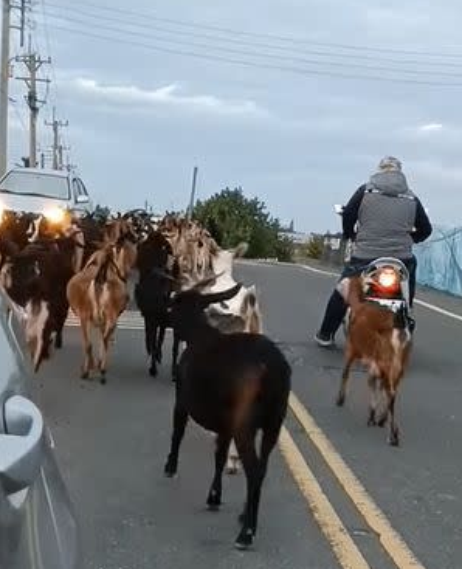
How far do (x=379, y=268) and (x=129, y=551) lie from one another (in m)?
5.08

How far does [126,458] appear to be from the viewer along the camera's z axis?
22.2 ft

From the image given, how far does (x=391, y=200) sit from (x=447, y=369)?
2287mm

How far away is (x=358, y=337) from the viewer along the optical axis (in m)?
8.26

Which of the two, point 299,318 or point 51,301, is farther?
point 299,318

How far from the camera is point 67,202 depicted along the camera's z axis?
2082 centimetres

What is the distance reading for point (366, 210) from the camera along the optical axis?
1032cm

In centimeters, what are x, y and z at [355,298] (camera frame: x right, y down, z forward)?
(115, 13, 946)

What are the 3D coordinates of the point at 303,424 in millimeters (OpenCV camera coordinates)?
(566, 1095, 8071)

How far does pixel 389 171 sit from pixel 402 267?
108cm

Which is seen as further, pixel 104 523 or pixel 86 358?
pixel 86 358

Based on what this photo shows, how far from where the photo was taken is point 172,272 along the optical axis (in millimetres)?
8181

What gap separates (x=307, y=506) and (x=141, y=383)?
12.6 feet

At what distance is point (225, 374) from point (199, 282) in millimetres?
1246

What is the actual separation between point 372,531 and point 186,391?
1240 mm

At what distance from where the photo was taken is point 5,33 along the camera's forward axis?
41.0 m

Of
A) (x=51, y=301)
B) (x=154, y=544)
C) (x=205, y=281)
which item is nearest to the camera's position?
(x=154, y=544)

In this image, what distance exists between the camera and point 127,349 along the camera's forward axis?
11440 millimetres

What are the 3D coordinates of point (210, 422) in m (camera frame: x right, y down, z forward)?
(-0.11, 0.73, 5.46)

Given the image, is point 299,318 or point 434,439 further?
point 299,318

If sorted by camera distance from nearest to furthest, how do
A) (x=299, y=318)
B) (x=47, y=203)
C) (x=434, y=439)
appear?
(x=434, y=439)
(x=299, y=318)
(x=47, y=203)

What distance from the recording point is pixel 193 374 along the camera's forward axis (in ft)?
18.0

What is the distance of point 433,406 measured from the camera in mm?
9042
